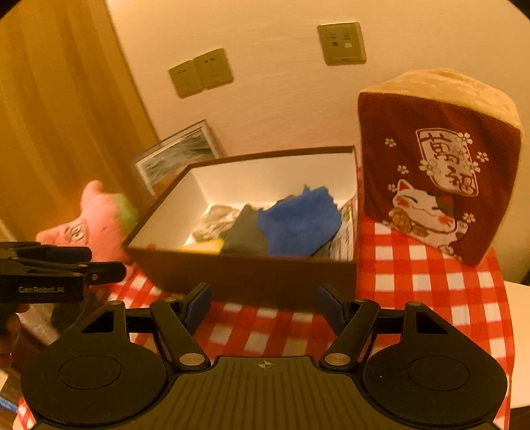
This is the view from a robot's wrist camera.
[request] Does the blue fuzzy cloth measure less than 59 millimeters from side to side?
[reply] no
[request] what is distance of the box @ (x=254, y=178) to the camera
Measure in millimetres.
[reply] That's 481 millimeters.
